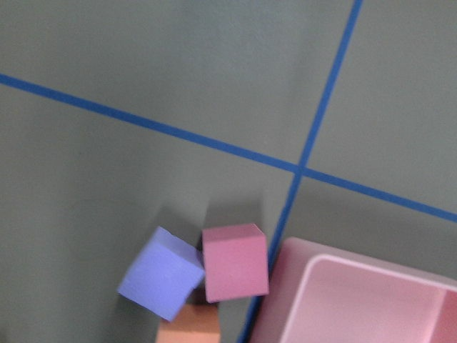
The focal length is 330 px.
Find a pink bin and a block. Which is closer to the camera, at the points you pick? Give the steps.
Pink bin: pixel (332, 296), depth ≈ 39.0 cm
Block: pixel (166, 271), depth ≈ 30.9 cm
Comparison: 30.9 < 39.0
Closer: block
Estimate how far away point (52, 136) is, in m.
0.345
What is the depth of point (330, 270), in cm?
38.8
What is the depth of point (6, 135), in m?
0.340
